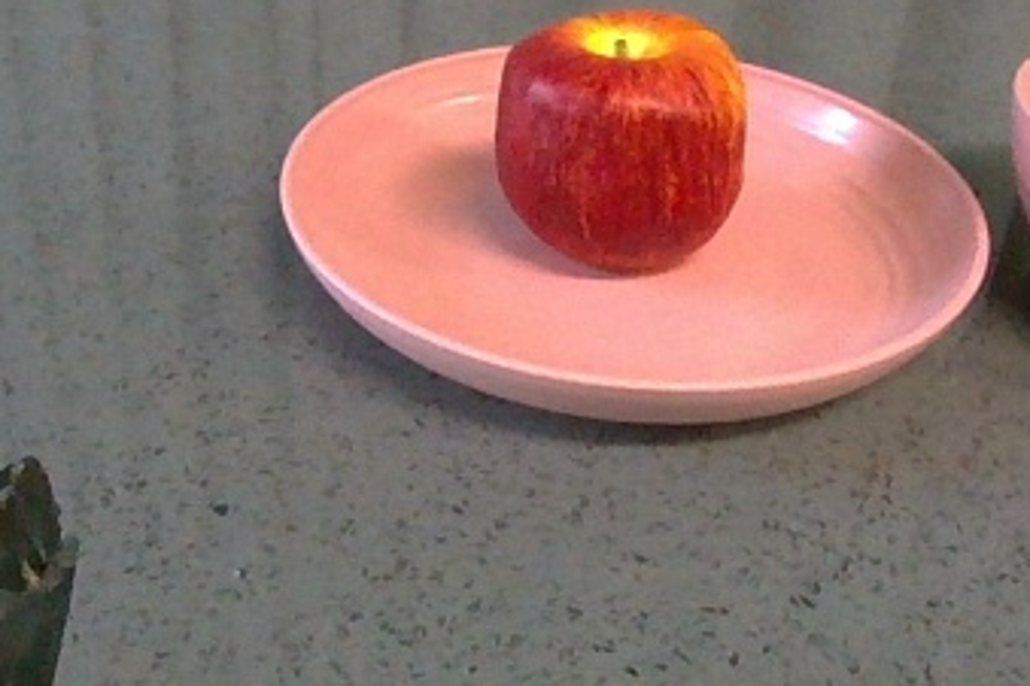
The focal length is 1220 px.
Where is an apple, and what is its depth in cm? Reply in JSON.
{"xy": [624, 104], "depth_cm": 30.8}
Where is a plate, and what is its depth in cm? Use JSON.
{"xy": [846, 262], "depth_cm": 34.8}
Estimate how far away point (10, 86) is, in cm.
46.8
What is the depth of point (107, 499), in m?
0.268
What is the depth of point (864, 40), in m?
0.528
